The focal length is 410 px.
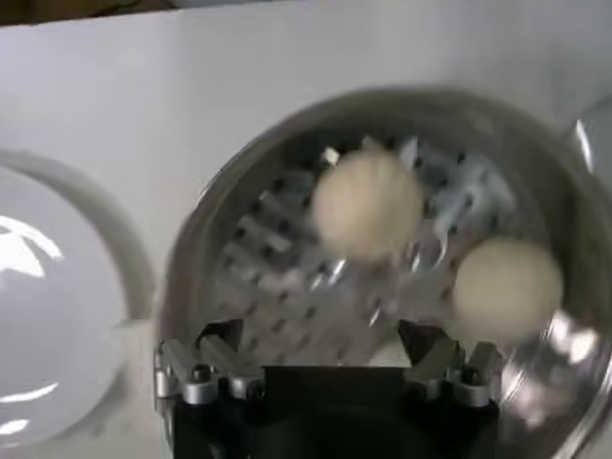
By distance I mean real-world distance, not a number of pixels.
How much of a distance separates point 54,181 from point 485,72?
1.552 ft

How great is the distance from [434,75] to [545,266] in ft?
0.806

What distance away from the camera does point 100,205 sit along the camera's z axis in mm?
433

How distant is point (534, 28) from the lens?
431mm

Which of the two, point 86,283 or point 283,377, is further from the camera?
point 86,283

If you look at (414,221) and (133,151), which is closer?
(414,221)

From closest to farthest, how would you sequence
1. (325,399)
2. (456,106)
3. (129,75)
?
(325,399), (456,106), (129,75)

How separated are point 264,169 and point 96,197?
244mm

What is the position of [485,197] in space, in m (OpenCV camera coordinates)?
(0.134, -0.024, 0.306)

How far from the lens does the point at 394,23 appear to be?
42.3cm

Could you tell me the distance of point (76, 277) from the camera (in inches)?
17.07

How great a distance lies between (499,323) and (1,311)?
1.640ft

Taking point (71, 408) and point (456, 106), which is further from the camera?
point (71, 408)

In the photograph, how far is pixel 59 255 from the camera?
1.419ft

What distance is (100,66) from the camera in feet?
1.352

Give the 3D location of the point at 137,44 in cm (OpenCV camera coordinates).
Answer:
(-17.1, -18.8, 41.1)

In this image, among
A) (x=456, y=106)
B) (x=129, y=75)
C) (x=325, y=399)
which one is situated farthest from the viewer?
(x=129, y=75)

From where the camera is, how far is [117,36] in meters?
0.409

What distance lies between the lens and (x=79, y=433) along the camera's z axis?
1.572ft

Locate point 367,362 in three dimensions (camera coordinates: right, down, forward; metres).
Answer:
(0.048, 0.105, 0.322)

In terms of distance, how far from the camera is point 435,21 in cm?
42.5

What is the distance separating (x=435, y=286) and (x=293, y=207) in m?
0.125

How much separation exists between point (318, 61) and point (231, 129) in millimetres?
115
